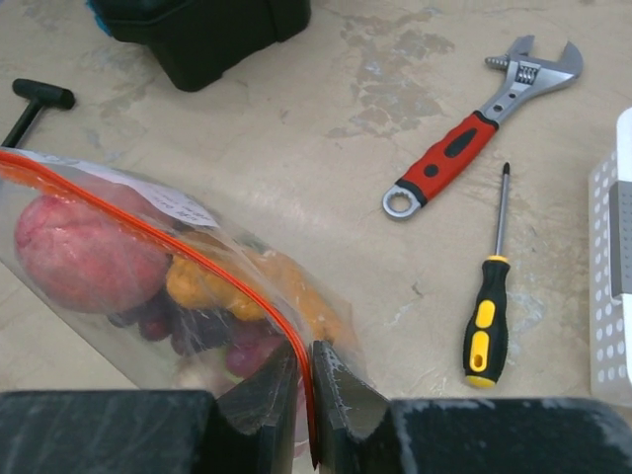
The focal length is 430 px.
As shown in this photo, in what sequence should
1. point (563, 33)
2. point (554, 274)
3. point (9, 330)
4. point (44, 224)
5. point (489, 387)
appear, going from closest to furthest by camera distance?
point (44, 224), point (489, 387), point (554, 274), point (9, 330), point (563, 33)

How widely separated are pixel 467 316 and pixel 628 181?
0.147 metres

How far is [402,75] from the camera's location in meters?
0.452

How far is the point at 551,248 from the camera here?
14.24 inches

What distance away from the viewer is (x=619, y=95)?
41.1 cm

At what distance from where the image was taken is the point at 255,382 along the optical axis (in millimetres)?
95

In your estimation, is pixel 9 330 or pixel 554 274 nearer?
pixel 554 274

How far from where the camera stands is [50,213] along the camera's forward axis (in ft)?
0.609

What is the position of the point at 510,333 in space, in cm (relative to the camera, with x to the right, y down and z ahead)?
(15.3, 7.6, 33.9)

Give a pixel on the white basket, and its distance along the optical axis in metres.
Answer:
(606,326), 0.300 metres

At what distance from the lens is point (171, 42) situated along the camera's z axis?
405 mm

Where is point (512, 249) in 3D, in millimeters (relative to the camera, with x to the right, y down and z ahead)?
(166, 11, 366)

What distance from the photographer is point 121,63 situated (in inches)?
20.19

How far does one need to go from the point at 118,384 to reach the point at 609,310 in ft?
1.275

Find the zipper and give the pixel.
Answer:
[129,225]

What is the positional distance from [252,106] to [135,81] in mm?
154

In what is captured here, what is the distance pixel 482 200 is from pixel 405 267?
9.4cm

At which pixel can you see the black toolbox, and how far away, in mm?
(208, 30), 421 mm

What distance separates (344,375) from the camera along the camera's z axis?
10.2cm

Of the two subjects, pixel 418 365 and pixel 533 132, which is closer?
pixel 418 365
